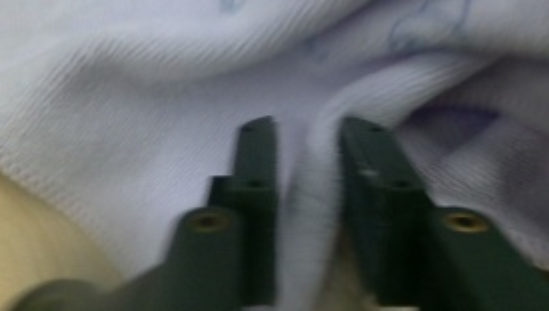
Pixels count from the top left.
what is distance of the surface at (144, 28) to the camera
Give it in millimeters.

114 mm

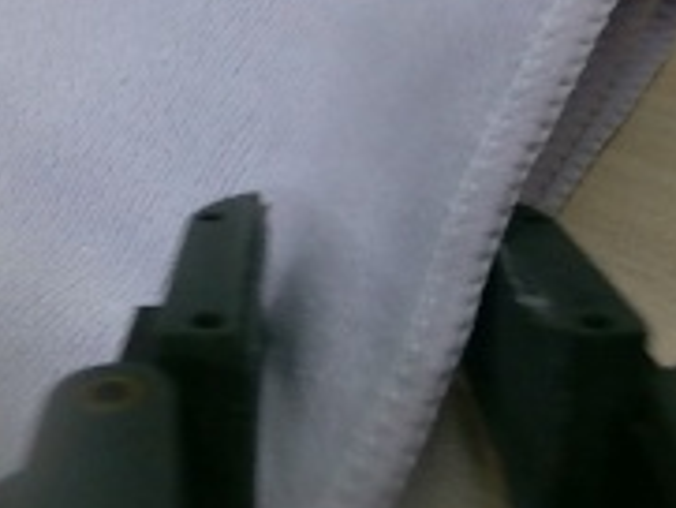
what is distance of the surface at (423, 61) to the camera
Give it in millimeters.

92 mm

